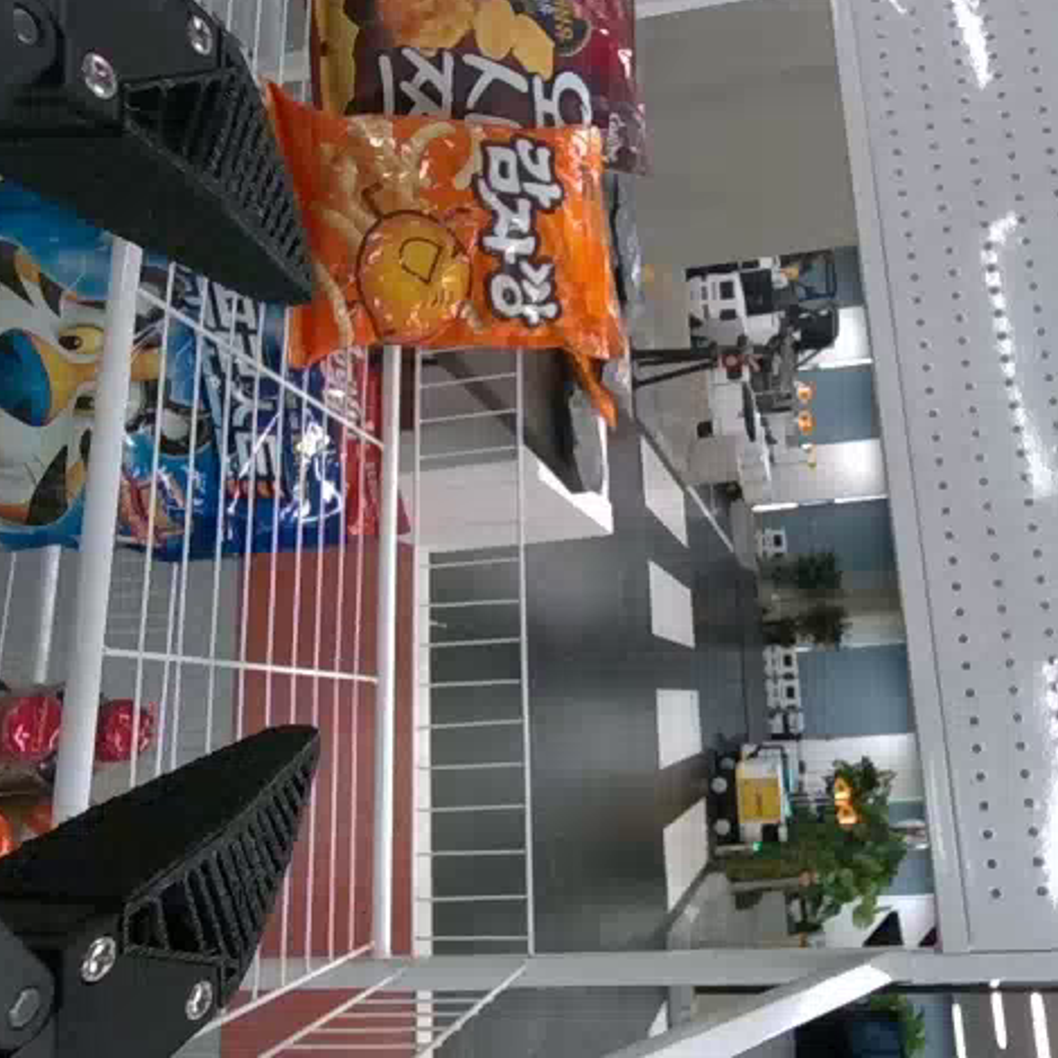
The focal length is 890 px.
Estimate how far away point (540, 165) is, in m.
0.587
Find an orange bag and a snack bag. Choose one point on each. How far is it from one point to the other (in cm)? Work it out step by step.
Orange bag: pixel (456, 233), depth ~ 55.2 cm
Snack bag: pixel (481, 48), depth ~ 59.3 cm
Difference in the image plane ~ 13.8 cm
Depth difference = 59.3 - 55.2 = 4.1 cm
Distance = sqrt(difference in the image plane**2 + depth difference**2) = sqrt(13.8**2 + 4.1**2) = 14.4 cm
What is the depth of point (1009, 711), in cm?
52.2
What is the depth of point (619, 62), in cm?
64.6
